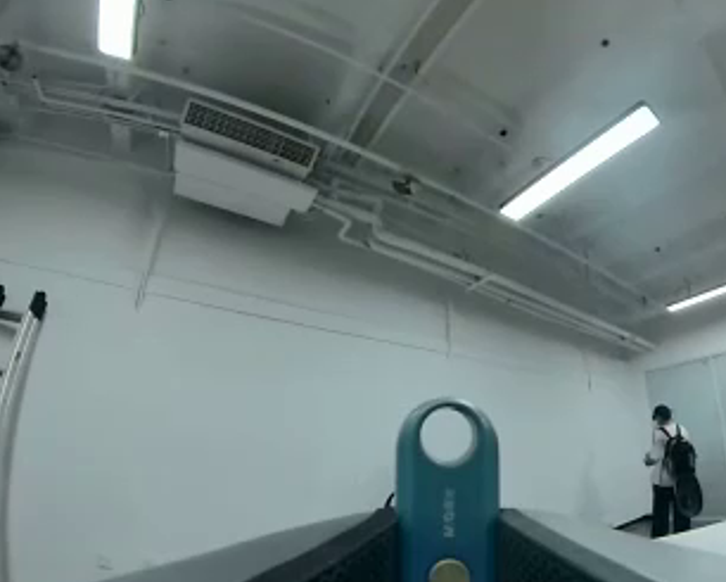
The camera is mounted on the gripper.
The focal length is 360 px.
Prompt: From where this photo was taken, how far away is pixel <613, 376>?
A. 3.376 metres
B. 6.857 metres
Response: A

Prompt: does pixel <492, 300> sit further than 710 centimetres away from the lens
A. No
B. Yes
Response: A

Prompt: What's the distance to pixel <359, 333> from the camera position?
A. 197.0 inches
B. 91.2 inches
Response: B

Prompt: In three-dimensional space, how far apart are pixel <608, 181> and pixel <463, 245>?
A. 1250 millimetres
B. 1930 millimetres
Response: A

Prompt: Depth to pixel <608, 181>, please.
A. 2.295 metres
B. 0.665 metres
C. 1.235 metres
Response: A

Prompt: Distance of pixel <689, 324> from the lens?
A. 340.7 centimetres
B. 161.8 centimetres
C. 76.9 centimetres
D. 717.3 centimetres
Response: A

